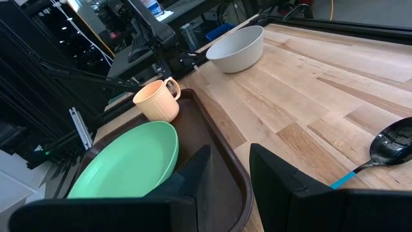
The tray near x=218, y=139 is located 26.5cm from the end effector's fingertips.
